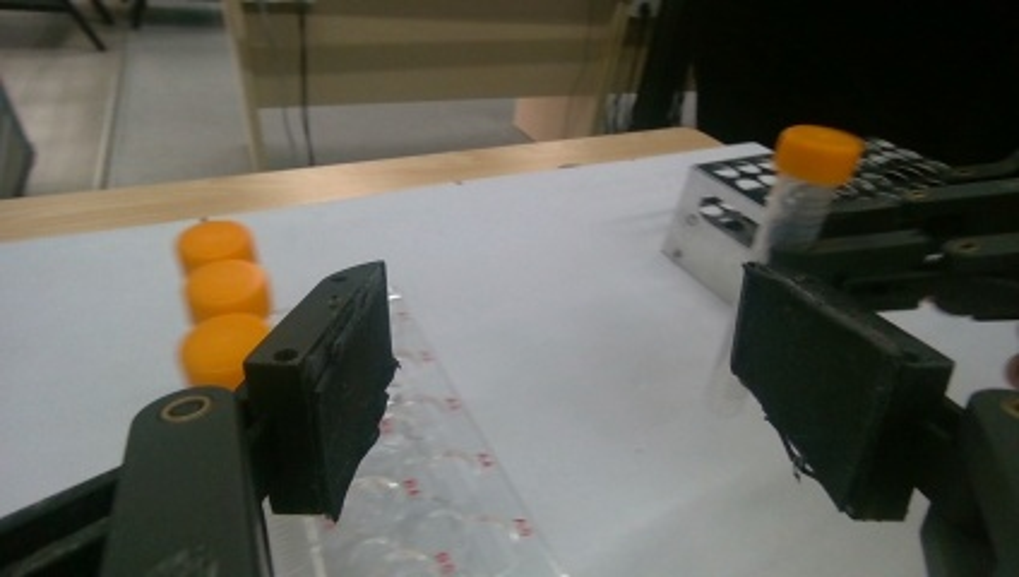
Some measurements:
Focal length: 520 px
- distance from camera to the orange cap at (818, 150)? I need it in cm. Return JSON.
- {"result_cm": 14.7}
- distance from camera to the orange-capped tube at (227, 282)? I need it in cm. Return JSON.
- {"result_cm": 13.6}
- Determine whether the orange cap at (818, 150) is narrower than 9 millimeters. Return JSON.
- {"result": false}
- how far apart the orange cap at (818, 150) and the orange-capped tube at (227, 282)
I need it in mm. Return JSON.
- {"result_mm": 166}
